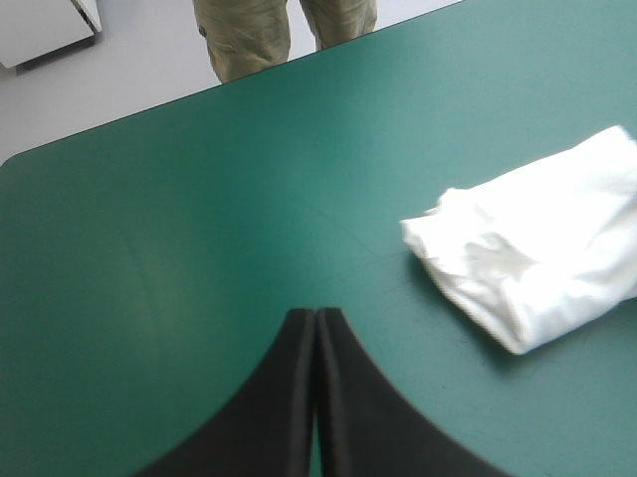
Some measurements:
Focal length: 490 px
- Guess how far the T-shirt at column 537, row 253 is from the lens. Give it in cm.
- It's roughly 47.0 centimeters from the lens.
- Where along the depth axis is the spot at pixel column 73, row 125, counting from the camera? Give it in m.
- The spot at pixel column 73, row 125 sits about 1.948 meters away.
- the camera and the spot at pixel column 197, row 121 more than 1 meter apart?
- no
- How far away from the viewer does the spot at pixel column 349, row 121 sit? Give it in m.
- Somewhere near 0.618 meters.
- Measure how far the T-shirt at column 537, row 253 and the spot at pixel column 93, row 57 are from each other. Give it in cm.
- They're about 215.5 centimeters apart.
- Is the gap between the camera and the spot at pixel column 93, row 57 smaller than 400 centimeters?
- yes
